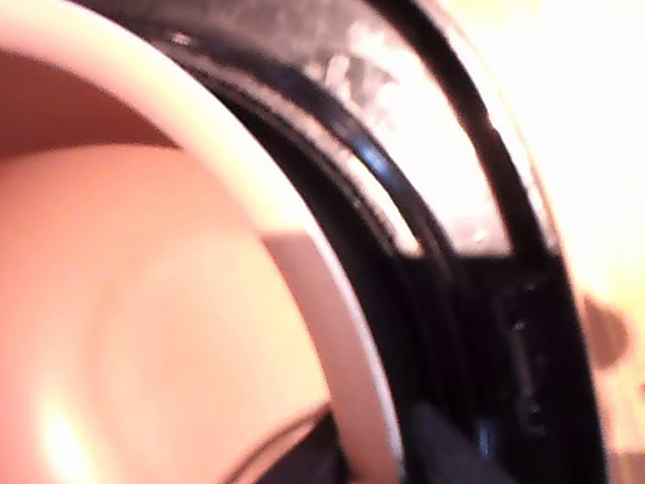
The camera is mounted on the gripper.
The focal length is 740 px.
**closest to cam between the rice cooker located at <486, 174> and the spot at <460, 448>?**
It's the spot at <460, 448>.

